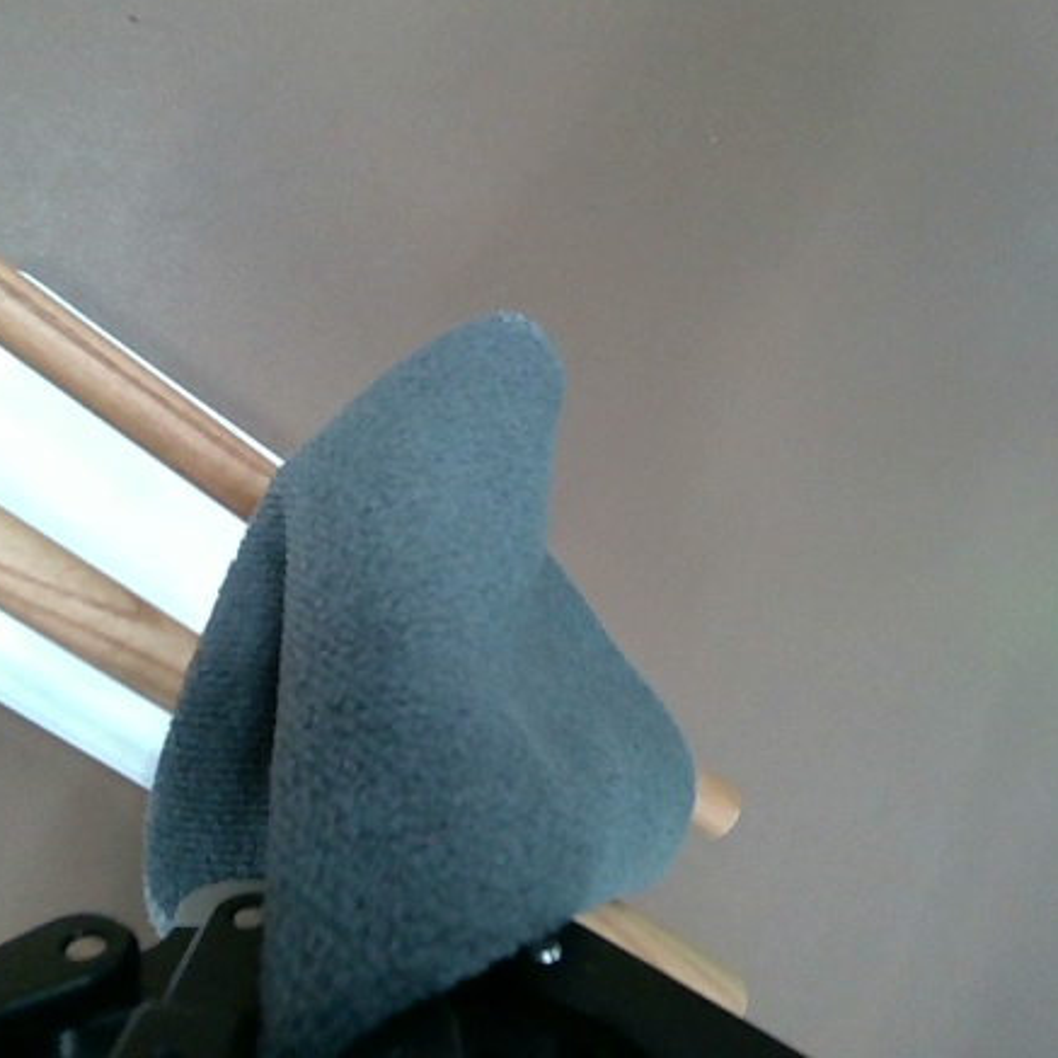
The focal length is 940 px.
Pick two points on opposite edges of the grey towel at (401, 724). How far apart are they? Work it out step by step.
Actual size ~ 7.3 cm
Edge pixels: (271, 484), (522, 946)
Size in pixels = sqrt((522 - 271)**2 + (946 - 484)**2) = 526 px
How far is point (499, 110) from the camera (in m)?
0.345
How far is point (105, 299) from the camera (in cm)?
29.1
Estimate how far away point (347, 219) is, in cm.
32.1
